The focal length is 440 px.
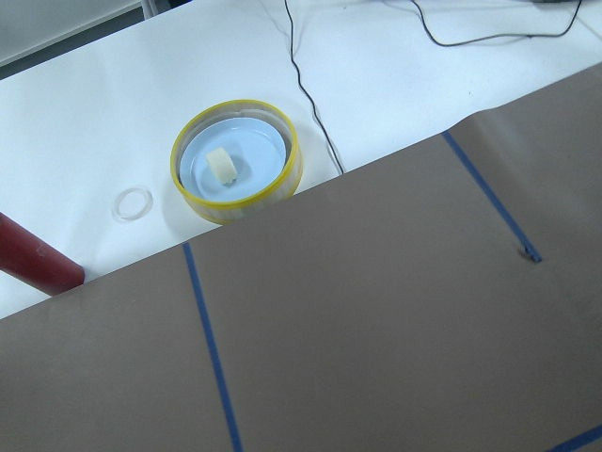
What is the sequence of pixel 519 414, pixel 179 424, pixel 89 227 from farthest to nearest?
pixel 89 227 > pixel 179 424 > pixel 519 414

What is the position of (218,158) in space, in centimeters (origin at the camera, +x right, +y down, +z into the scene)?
(-12.2, -10.3, 64.7)

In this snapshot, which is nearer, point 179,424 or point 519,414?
point 519,414

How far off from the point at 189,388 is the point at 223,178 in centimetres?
30.3

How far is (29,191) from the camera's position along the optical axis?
0.738 m

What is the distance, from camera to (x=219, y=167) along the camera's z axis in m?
0.643

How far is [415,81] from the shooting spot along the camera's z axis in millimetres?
732

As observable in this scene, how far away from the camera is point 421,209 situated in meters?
0.504

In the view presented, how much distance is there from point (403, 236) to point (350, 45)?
457 millimetres

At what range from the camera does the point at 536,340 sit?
42.2 cm

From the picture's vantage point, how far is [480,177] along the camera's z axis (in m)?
0.511

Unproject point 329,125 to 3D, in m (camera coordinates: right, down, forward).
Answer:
(0.046, -0.169, 0.719)

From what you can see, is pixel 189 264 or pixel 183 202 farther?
pixel 183 202

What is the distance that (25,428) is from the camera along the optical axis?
1.523ft

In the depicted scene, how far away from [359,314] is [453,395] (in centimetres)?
11.8

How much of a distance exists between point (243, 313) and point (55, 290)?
27.7cm

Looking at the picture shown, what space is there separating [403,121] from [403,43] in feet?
0.589

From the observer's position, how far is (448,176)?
0.521 meters

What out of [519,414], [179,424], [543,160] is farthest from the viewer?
[543,160]

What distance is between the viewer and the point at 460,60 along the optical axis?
73.5 cm

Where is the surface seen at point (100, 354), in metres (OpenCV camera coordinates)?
(-0.226, 0.141, 0.491)

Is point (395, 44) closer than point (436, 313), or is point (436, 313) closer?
point (436, 313)

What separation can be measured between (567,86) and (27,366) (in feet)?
2.440
